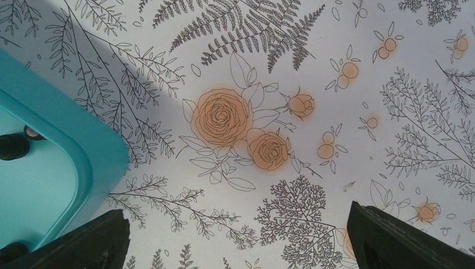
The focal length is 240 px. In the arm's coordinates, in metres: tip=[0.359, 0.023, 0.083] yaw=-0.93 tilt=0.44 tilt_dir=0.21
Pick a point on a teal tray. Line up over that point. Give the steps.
Teal tray: at (56, 140)
Spot straight below the gripper: (225, 180)
Offset right in the image ≈ -0.075 m
Offset up in the image ≈ 0.033 m
Image right, in the arm's axes = (cos(yaw), sin(yaw)) = (cos(-0.93), sin(-0.93)) = (0.598, -0.802)
Image up, in the arm's axes = (-sin(yaw), cos(yaw)) = (0.802, 0.598)
Move = offset right · image right + offset up · image up = -0.075 · (0.598, -0.802) + 0.033 · (0.802, 0.598) = (-0.018, 0.080) m
Goal = tip + move = (0.359, 0.023) + (-0.018, 0.080) = (0.341, 0.103) m
Length of the move = √((-0.018)² + 0.080²) = 0.082 m
Lined up already (within 0.02 m)? 0.082 ≥ 0.02, so no
